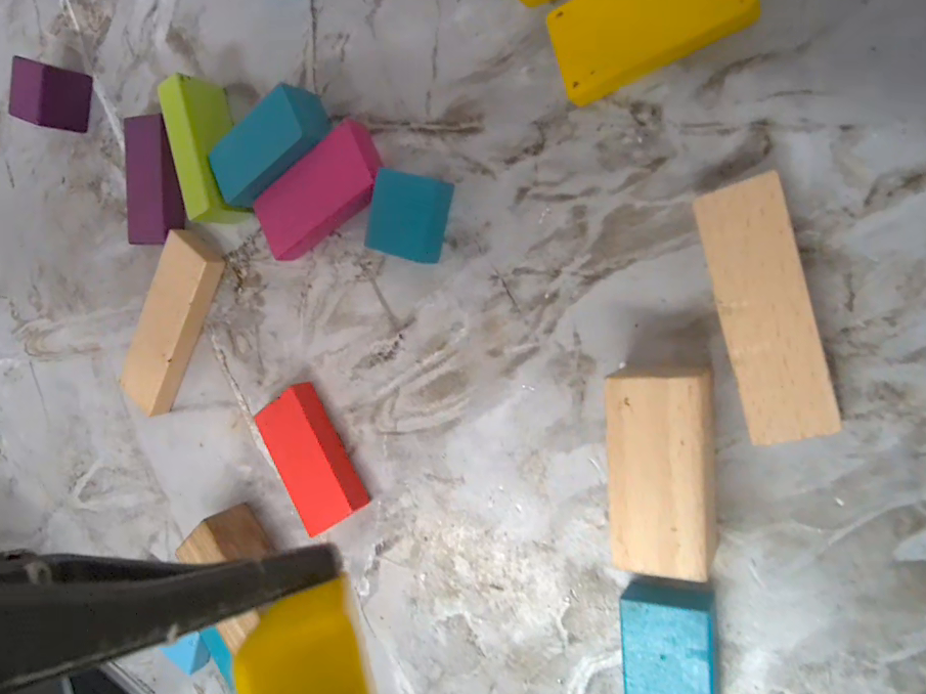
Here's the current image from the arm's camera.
How wide do my fingers need to spread to hold the pink block at (x=321, y=192) (centimetres)? Roughly is fine. -> Roughly 3 cm.
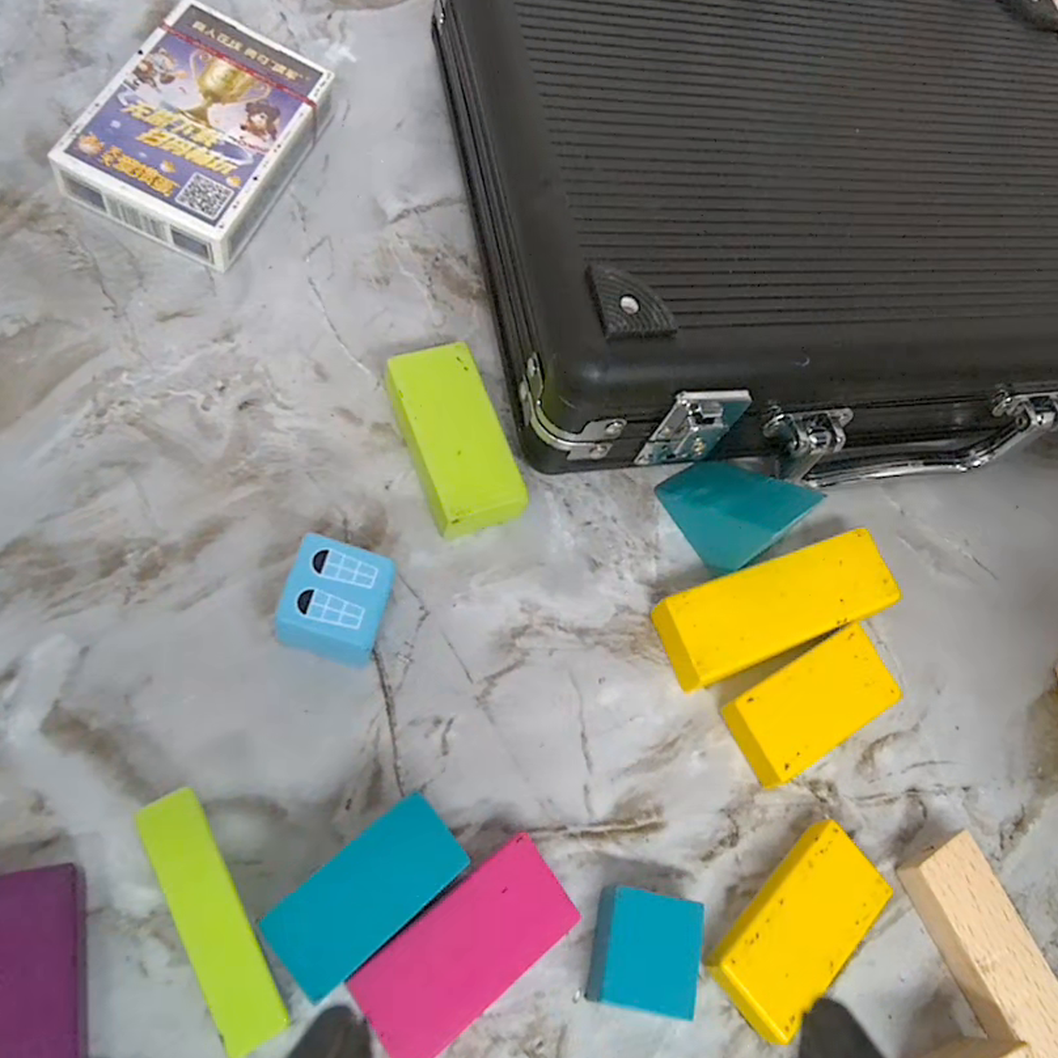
How wide do my fingers need to spread to hold the yellow building block at (x=825, y=894) (centimetres)? Roughly is fine. -> Roughly 3 cm.
